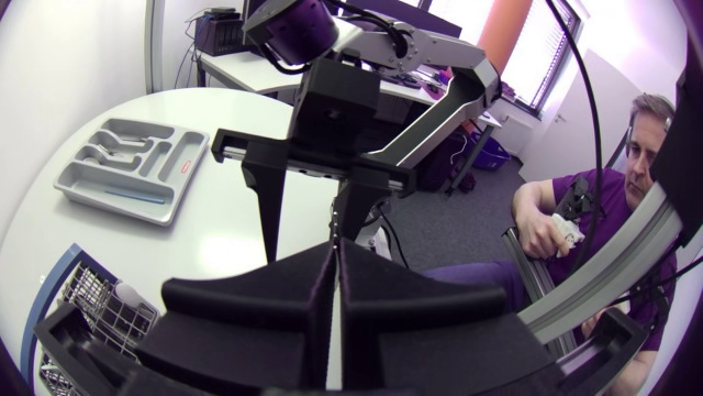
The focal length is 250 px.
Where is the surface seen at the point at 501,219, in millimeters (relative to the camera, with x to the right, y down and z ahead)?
(1448, 362, 1898)

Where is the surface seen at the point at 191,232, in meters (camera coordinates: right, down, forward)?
(-0.277, 0.099, 0.394)

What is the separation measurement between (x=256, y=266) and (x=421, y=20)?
1.787 meters

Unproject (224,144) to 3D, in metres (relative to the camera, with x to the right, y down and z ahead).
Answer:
(-0.086, -0.026, 0.168)

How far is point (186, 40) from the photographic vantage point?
1.147 metres

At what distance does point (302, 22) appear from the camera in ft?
0.474

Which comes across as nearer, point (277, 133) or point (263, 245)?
point (263, 245)

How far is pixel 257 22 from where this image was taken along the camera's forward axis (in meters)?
0.145

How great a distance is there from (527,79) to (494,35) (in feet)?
5.136

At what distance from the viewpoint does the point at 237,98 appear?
79.4 cm

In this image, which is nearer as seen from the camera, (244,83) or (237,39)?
(244,83)

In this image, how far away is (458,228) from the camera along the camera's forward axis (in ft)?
5.458

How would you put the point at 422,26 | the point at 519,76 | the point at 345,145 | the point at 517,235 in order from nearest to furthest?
the point at 345,145 < the point at 517,235 < the point at 422,26 < the point at 519,76

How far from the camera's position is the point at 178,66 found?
3.825 ft

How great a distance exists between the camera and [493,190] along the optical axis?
2.220 m

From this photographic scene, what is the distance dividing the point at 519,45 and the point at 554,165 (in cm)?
157.4

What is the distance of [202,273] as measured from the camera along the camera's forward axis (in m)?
0.347

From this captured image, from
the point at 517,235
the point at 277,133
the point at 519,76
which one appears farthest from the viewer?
the point at 519,76

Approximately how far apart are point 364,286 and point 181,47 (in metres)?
1.674

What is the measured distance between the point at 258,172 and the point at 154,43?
0.890 metres

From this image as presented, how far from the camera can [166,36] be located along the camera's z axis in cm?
96.3

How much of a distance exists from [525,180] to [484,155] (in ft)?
3.812

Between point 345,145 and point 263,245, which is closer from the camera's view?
point 345,145
